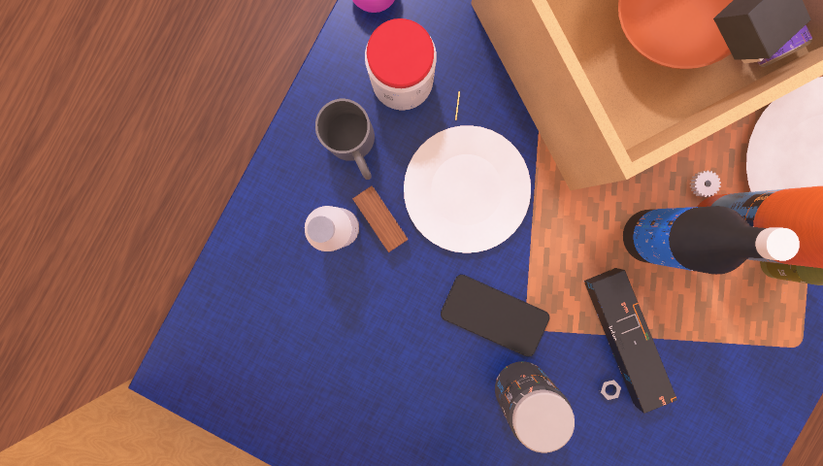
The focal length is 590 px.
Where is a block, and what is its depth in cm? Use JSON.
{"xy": [379, 218], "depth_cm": 79.9}
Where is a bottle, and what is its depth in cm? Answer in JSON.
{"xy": [704, 239], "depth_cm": 62.3}
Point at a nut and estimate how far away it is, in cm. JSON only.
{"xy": [613, 392], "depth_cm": 83.2}
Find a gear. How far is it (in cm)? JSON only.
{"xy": [708, 186], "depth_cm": 81.8}
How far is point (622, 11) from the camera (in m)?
0.78
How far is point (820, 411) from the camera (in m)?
1.65
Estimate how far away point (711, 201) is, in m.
0.80
